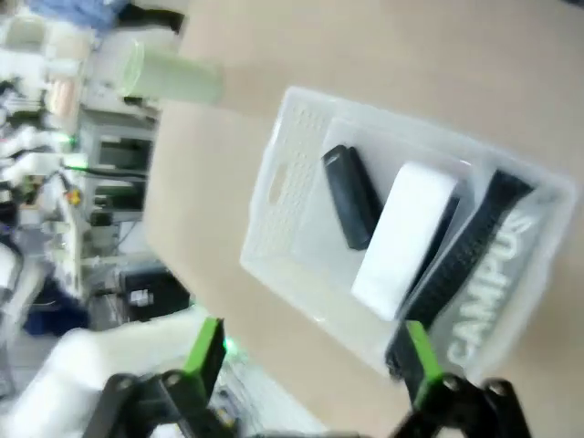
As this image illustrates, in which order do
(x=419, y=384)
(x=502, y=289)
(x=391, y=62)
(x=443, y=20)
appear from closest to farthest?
1. (x=419, y=384)
2. (x=502, y=289)
3. (x=443, y=20)
4. (x=391, y=62)

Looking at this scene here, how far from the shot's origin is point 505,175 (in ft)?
0.515

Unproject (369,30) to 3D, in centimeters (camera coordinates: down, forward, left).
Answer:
(-21.8, 31.2, -9.0)

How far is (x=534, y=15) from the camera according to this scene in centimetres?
18.7

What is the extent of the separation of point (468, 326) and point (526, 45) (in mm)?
244

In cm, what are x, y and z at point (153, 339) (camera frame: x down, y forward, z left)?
(25.1, 69.2, 30.2)

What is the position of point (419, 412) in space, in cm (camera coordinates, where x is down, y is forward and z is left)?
(6.2, 9.5, -4.5)

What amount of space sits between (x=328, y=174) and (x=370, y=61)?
0.437 feet

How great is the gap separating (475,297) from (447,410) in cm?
14.6

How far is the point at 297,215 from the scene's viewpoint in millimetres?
373

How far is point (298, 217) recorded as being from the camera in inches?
14.73

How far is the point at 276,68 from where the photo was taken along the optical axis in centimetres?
41.4

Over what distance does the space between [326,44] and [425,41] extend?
0.127 metres

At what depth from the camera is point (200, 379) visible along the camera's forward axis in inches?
4.45

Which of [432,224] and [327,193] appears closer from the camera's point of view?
[432,224]

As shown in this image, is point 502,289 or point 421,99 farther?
point 421,99

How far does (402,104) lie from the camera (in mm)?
294

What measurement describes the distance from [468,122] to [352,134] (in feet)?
0.392

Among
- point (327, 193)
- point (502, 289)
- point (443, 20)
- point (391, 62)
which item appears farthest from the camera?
point (327, 193)

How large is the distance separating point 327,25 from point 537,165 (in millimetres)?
284

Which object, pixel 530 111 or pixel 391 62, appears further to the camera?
pixel 391 62

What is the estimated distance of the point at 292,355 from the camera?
424mm

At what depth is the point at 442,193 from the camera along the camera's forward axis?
0.221 m
